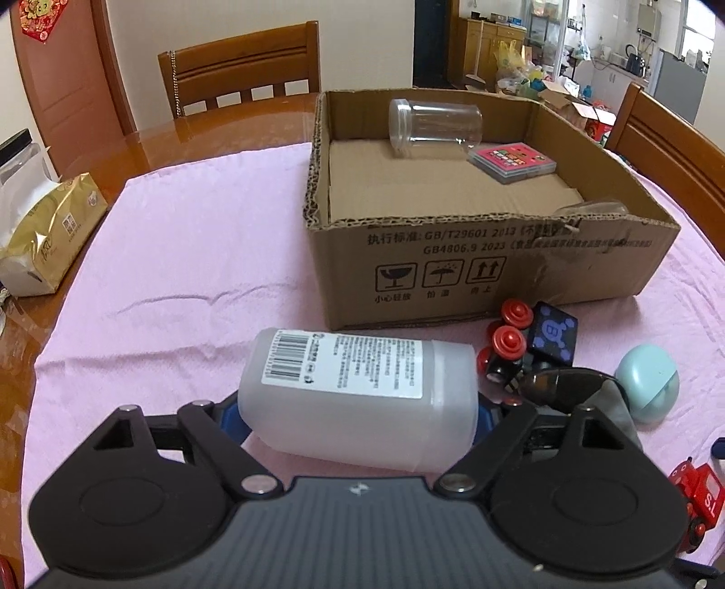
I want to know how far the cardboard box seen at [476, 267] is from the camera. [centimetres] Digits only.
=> 16
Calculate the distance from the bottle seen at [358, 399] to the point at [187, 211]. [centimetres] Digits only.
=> 27
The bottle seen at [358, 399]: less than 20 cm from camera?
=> Yes.
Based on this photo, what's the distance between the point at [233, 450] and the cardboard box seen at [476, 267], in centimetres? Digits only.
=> 14
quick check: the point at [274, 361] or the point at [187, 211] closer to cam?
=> point at [274, 361]
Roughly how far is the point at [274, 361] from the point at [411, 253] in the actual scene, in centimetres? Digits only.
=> 8
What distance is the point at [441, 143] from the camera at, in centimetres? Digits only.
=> 31
